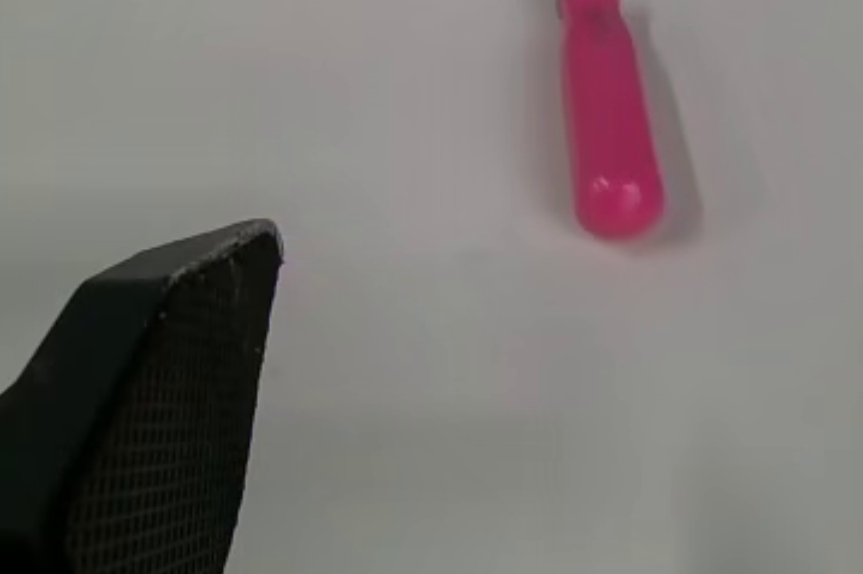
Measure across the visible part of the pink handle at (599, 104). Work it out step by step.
Actual size ≈ 1.8 cm
Endpoints: (567, 108), (644, 100)
Size in the image = √((644 − 567)² + (108 − 100)²) = 77 px
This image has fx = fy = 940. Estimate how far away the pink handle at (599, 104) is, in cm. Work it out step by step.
Depth = focal length × actual size ÷ size in the image = 940 × 1.8 ÷ 77 = 22.0 cm
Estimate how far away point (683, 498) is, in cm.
16.9
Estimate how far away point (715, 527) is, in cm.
16.5
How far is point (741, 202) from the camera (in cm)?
21.3
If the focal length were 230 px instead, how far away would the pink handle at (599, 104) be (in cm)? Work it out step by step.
Depth = focal length × actual size ÷ size in the image = 230 × 1.8 ÷ 77 = 5.4 cm
